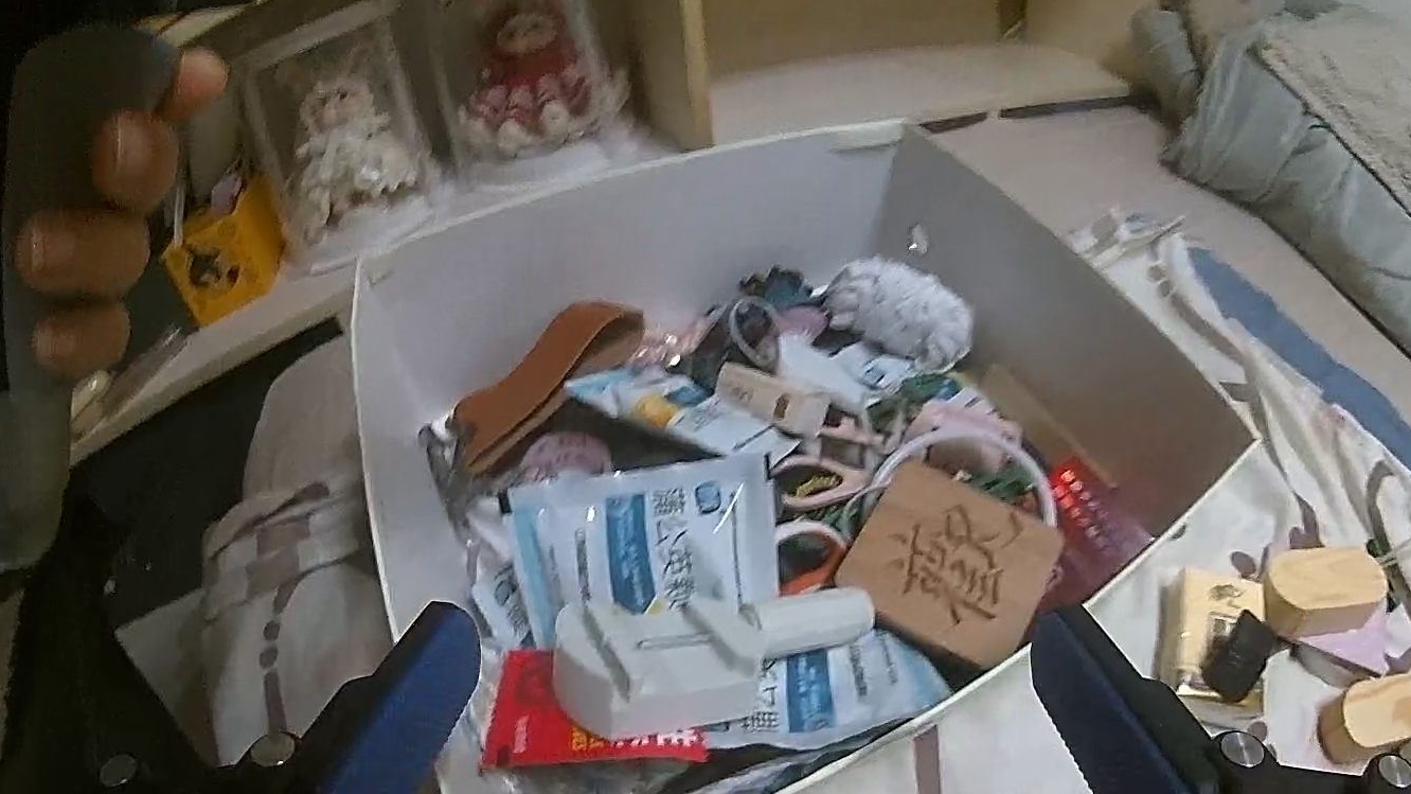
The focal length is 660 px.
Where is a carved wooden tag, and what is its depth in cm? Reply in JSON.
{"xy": [950, 562], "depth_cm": 23.5}
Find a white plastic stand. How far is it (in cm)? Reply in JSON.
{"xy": [670, 663], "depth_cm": 18.2}
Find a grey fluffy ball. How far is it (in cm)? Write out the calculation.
Location: (903, 307)
Edge pixels: (832, 278), (971, 344)
Apparent size = √((971 − 832)² + (344 − 278)²) = 154 px
Real size ≈ 8.3 cm
Depth = focal length × real size ÷ apparent size = 660 × 8.3 ÷ 154 = 35.6 cm
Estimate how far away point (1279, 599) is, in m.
0.24
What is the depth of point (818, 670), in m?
0.21
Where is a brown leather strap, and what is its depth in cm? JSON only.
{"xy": [542, 371], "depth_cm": 29.8}
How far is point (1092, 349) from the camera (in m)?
0.28
